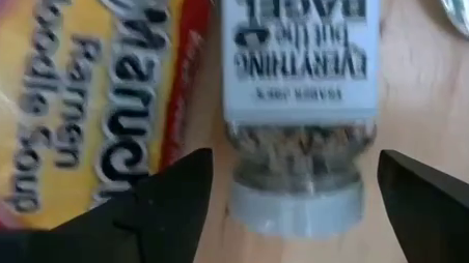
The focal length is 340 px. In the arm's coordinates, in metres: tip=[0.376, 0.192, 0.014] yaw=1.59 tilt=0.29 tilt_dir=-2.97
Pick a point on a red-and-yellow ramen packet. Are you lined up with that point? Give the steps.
Red-and-yellow ramen packet: at (58, 72)
Spot straight below the gripper: (298, 163)
Gap right in the image ~ -0.067 m
Gap up in the image ~ 0.029 m
Image right, in the arm's axes = (cos(yaw), sin(yaw)) = (cos(1.59), sin(1.59)) = (-0.019, 1.000)
Image up, in the arm's axes = (-sin(yaw), cos(yaw)) = (-1.000, -0.019)
Move = gap right * image right + gap up * image up = -0.067 * (-0.019, 1.000) + 0.029 * (-1.000, -0.019) = (-0.028, -0.068) m
New position = tip + move = (0.376, 0.192) + (-0.028, -0.068) = (0.348, 0.124) m
Length of the move = sqrt((-0.028)**2 + (-0.068)**2) = 0.074 m
Lined up (within 0.02 m)? 0.074 >= 0.02, so no
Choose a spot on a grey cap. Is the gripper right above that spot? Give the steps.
Grey cap: at (296, 205)
Spot straight below the gripper: (298, 163)
Gap right in the image ~ -0.001 m
Gap up in the image ~ -0.007 m
Image right, in the arm's axes = (cos(yaw), sin(yaw)) = (cos(1.59), sin(1.59)) = (-0.019, 1.000)
Image up, in the arm's axes = (-sin(yaw), cos(yaw)) = (-1.000, -0.019)
Move = gap right * image right + gap up * image up = -0.001 * (-0.019, 1.000) + (-0.007) * (-1.000, -0.019) = (0.007, -0.001) m
New position = tip + move = (0.376, 0.192) + (0.007, -0.001) = (0.383, 0.191) m
Length of the move = sqrt(0.007**2 + (-0.001)**2) = 0.007 m
Lined up (within 0.02 m)? 0.007 < 0.02, so yes
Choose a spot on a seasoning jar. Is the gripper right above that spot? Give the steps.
Seasoning jar: at (301, 32)
Spot straight below the gripper: (298, 163)
Gap right in the image ~ 0.000 m
Gap up in the image ~ 0.039 m
Image right, in the arm's axes = (cos(yaw), sin(yaw)) = (cos(1.59), sin(1.59)) = (-0.019, 1.000)
Image up, in the arm's axes = (-sin(yaw), cos(yaw)) = (-1.000, -0.019)
Move = gap right * image right + gap up * image up = 0.000 * (-0.019, 1.000) + 0.039 * (-1.000, -0.019) = (-0.039, -0.001) m
New position = tip + move = (0.376, 0.192) + (-0.039, -0.001) = (0.337, 0.191) m
Length of the move = sqrt((-0.039)**2 + (-0.001)**2) = 0.039 m
Lined up (within 0.02 m)? 0.039 >= 0.02, so no
